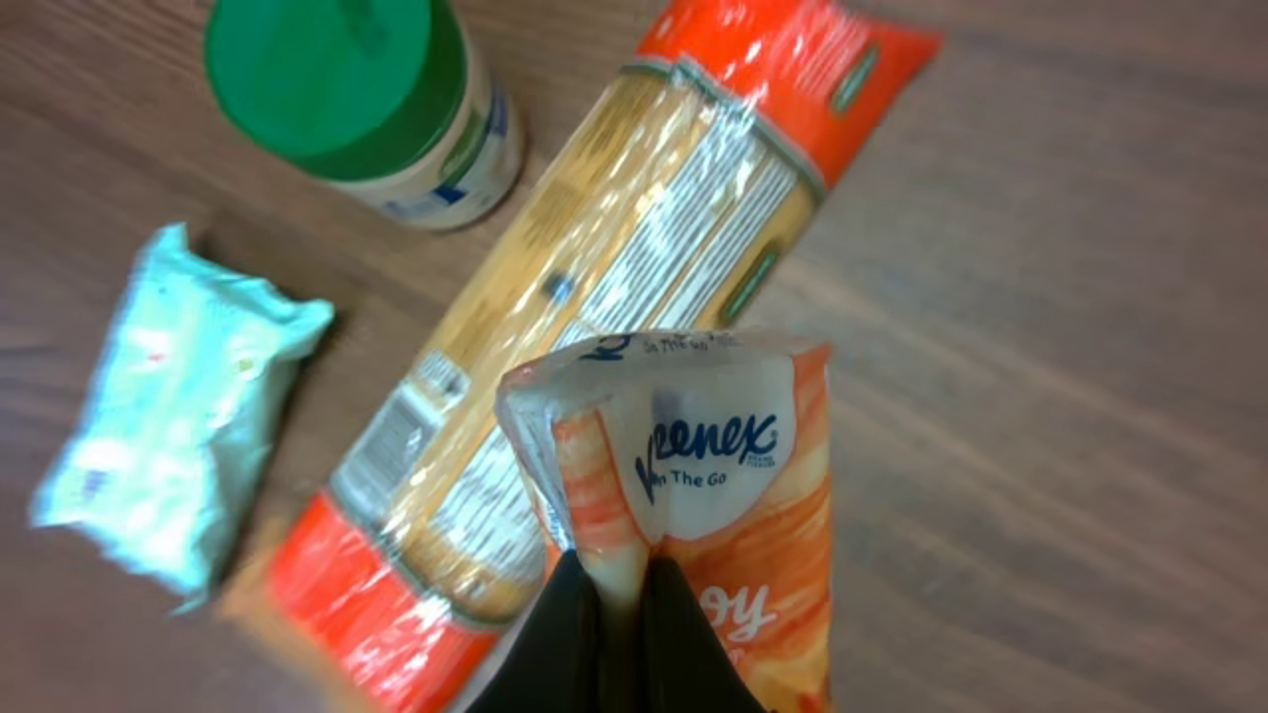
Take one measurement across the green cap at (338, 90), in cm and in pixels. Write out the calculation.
Physical span: about 6.5 cm
Edges: (212, 90), (462, 90)
Apparent span = 462 - 212 = 250 px
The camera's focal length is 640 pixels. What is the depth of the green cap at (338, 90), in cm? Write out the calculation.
Distance from the camera = focal length * physical span / apparent span = 640 * 6.5 / 250 = 16.6 cm
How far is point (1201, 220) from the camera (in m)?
0.210
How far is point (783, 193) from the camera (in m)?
0.202
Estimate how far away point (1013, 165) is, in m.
0.220
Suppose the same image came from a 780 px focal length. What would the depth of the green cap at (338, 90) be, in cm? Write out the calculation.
Distance from the camera = focal length * physical span / apparent span = 780 * 6.5 / 250 = 20.3 cm
